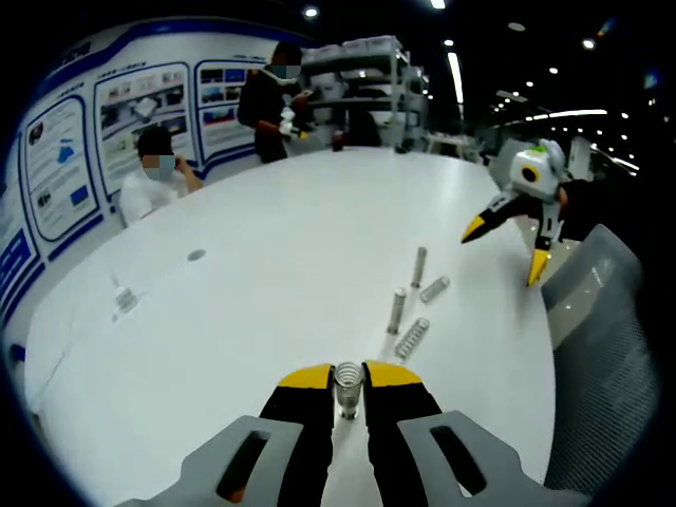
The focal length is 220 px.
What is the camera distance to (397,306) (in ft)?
0.68

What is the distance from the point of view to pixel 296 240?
1.324 feet

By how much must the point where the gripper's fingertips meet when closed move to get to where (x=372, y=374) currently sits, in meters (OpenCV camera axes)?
(0.010, -0.007, -0.026)

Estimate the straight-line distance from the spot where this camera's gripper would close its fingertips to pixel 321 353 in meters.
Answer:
0.11

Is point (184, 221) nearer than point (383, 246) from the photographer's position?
No

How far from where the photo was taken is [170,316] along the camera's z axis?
24.2cm

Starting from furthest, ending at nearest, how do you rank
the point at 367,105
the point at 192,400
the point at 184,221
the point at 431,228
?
the point at 367,105 > the point at 184,221 > the point at 431,228 > the point at 192,400

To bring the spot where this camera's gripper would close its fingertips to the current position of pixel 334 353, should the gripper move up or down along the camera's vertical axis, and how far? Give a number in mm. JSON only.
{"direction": "down", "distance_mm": 37}

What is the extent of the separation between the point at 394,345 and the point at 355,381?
0.396 feet

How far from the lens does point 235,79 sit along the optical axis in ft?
5.05

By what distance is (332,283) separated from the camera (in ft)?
0.99

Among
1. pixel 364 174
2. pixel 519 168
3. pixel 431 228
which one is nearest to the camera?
pixel 519 168

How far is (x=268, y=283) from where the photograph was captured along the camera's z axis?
0.30 metres

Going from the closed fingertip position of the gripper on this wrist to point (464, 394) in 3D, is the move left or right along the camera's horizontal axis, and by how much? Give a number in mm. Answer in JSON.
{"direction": "right", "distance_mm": 112}

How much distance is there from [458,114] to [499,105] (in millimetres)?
1124

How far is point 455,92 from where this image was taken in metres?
3.47

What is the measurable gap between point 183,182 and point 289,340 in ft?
4.05

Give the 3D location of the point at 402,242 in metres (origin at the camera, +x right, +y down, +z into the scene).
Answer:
(0.108, -0.029, 0.389)

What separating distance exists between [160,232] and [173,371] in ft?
1.60

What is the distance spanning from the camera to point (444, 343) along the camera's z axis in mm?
214

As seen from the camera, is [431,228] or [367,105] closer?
[431,228]

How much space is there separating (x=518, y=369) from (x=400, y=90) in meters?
2.90

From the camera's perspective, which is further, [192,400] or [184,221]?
[184,221]

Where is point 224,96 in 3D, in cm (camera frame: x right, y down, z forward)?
(-116.5, -160.3, 155.3)

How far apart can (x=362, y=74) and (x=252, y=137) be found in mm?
1970

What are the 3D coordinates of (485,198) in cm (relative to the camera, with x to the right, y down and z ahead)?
(48.3, -20.5, 62.7)

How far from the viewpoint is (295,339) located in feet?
0.75
